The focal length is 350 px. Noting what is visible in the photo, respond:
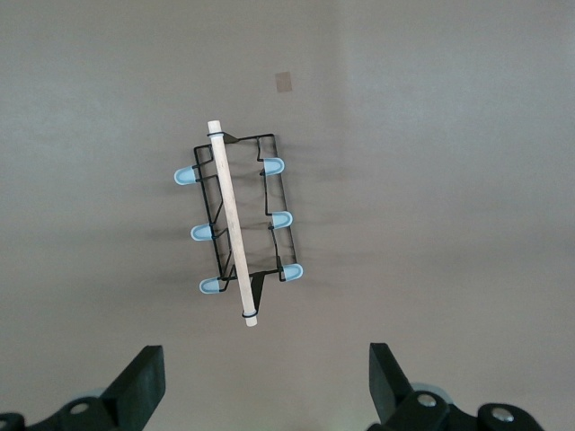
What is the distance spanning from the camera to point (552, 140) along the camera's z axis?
570mm

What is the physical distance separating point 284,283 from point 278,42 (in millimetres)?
389

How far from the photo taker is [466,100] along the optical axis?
0.556 m

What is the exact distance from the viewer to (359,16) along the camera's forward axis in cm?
53.0

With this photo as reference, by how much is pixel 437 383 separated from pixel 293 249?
1.235 ft

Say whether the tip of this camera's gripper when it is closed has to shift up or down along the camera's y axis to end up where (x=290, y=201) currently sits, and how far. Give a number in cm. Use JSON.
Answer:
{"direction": "up", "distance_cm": 9.2}

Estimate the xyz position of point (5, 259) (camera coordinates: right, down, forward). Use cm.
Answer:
(-48.0, 6.7, 58.2)

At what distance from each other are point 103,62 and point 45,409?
2.031 feet

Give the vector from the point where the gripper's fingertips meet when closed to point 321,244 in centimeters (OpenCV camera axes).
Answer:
(6.3, -1.9, 42.8)

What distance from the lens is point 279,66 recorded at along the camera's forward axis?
539 mm

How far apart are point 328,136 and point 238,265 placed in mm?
268

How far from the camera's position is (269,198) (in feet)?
1.890

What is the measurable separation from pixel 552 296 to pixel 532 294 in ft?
0.125

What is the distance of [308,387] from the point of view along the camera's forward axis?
25.20 inches

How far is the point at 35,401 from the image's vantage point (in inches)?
24.79

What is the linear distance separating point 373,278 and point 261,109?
1.118ft

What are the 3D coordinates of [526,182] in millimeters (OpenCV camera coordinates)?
(397, -62, 582)

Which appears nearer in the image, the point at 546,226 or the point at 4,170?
the point at 4,170

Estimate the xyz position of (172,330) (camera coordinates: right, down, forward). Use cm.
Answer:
(-20.9, 19.7, 61.3)

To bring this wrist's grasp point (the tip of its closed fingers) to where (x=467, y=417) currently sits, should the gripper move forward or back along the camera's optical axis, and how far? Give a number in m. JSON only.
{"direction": "back", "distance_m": 0.061}

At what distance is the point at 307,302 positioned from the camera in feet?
2.002

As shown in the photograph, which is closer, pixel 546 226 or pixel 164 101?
pixel 164 101

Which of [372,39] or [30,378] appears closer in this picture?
[372,39]

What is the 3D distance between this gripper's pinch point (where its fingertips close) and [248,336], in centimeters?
48.2

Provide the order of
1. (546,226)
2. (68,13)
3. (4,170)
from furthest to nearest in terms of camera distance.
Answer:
(546,226) → (4,170) → (68,13)

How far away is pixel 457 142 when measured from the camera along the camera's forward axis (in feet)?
1.861

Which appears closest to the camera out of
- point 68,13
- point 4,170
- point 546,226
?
point 68,13
